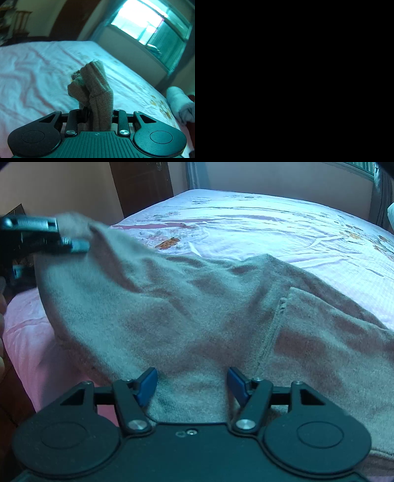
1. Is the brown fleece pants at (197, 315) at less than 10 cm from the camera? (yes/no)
No.
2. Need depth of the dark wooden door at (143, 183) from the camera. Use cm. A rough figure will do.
Estimated at 147 cm.
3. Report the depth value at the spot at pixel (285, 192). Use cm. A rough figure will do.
Roughly 100 cm from the viewpoint.
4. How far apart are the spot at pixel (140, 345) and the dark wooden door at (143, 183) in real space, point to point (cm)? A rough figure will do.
Close to 212 cm.
